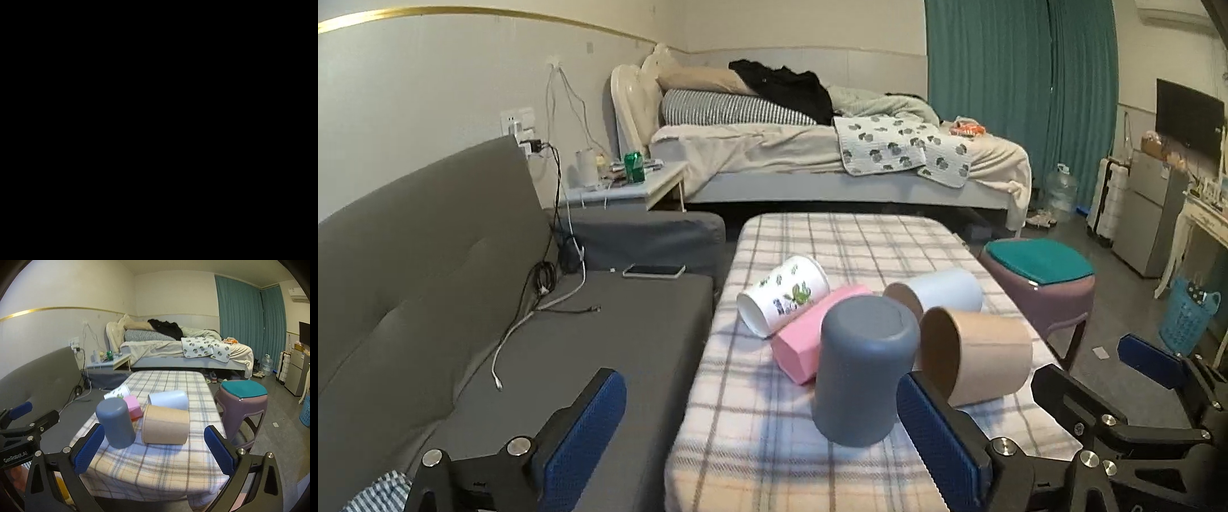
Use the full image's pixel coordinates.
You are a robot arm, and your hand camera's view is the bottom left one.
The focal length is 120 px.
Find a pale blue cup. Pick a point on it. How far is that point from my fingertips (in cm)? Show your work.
Where the fingertips would meet: pixel (155, 423), depth ≈ 12.9 cm
Pale blue cup: pixel (168, 399), depth ≈ 30.2 cm
Ahead = object depth − fingertip depth = 30.2 − 12.9 = 17.3 cm
Right of the fingertips ≈ 3.5 cm
Down from the fingertips ≈ -1.2 cm
Distance = √(ahead² + right² + down²) = √(17.3² + 3.5² + (-1.2)²) = 17.7 cm
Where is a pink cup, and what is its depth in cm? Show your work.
Position in the image: (134, 407)
Edge pixels: (128, 395), (138, 418)
Apparent span = √((138 − 128)² + (418 − 395)²) = 25 px
Actual span ≈ 6.7 cm
Distance = focal length × actual span / apparent span = 120 × 6.7 / 25 = 32.2 cm
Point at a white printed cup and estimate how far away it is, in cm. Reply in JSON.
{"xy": [118, 394], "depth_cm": 36.0}
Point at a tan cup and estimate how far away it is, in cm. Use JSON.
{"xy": [165, 427], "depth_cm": 21.0}
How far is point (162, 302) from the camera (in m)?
2.396
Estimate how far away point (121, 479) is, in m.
0.174
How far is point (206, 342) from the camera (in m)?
1.403
